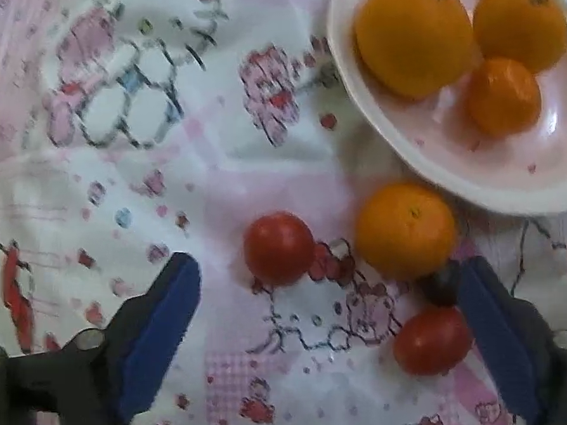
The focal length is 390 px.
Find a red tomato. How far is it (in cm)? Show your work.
Position in the image: (277, 240)
Edge pixels: (279, 212), (279, 285)
Span in the image = 285 - 212 = 73 px
Actual span ≈ 3.1 cm
Distance from the camera = focal length · actual span / span in the image = 390 · 3.1 / 73 = 16.6 cm
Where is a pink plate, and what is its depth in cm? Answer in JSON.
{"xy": [548, 169], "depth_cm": 20.1}
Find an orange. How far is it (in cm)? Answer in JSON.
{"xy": [414, 31], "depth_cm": 17.2}
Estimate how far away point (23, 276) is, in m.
0.148
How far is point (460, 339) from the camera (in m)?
0.155
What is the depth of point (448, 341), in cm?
15.3
